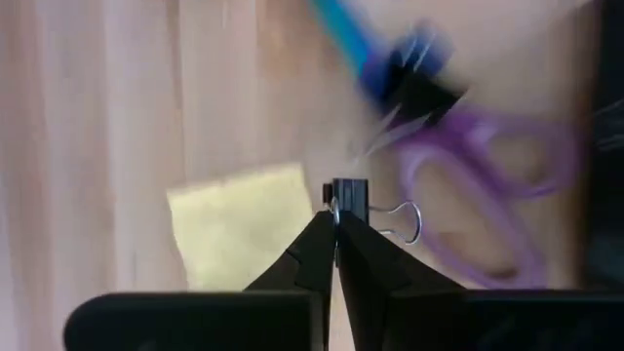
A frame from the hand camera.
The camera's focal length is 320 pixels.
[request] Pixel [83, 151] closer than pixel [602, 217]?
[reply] no
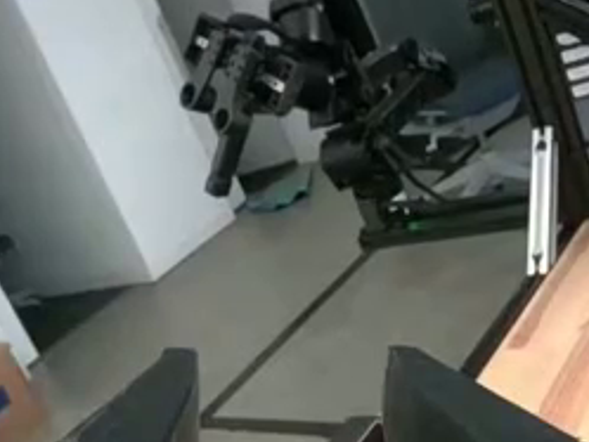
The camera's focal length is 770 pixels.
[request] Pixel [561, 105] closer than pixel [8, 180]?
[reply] yes
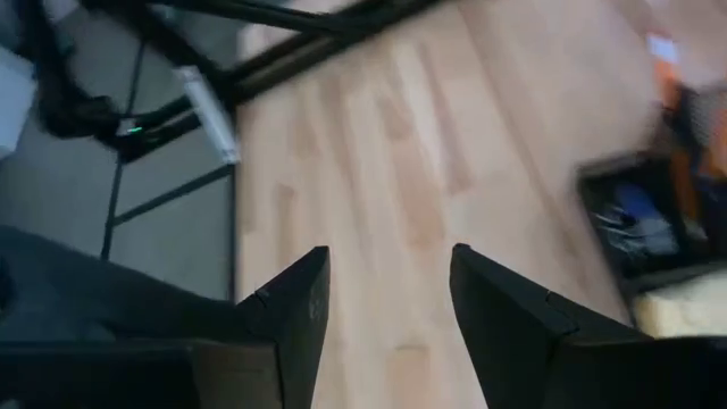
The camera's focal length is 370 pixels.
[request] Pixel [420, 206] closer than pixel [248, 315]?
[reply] no
